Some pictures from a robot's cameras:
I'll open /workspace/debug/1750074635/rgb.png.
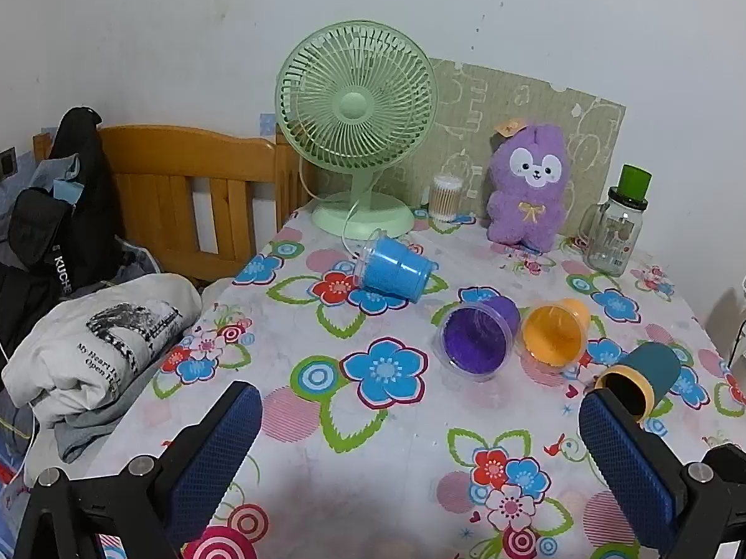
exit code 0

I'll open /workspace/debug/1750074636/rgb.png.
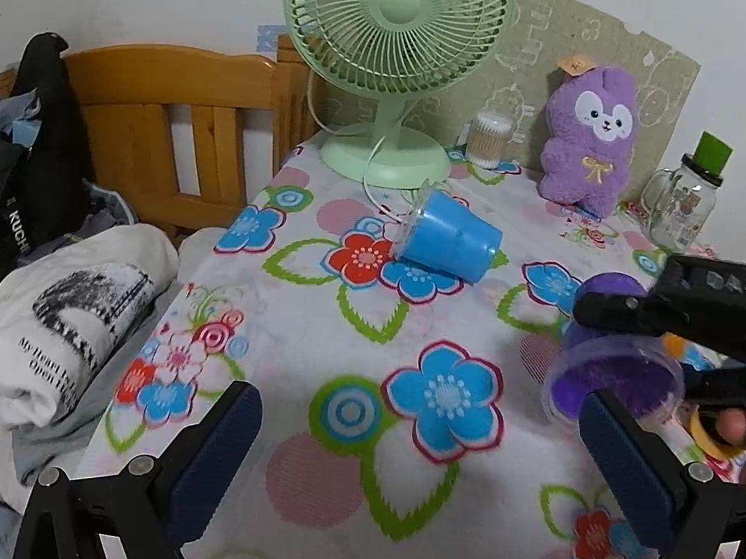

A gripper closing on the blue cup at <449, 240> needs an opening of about 2.8 inches.
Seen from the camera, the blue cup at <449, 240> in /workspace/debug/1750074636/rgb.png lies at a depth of 12.1 inches.
